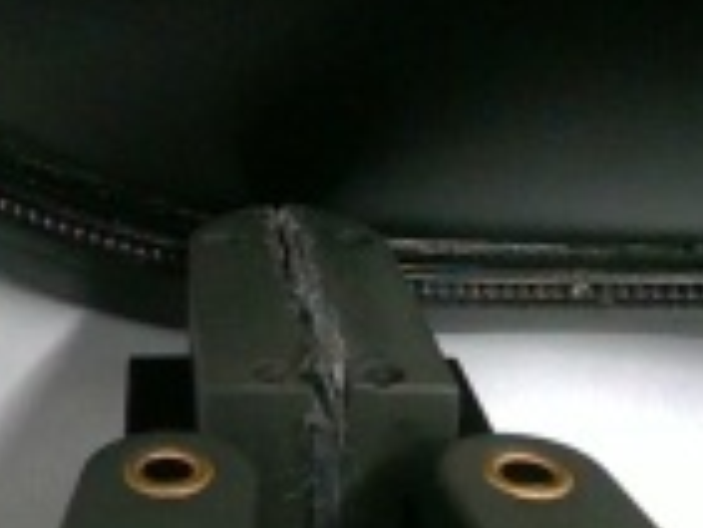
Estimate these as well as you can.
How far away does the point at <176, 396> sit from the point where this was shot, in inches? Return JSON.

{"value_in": 3.5}

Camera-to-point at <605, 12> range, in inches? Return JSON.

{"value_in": 4.1}

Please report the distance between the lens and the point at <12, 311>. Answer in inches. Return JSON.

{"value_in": 4.2}

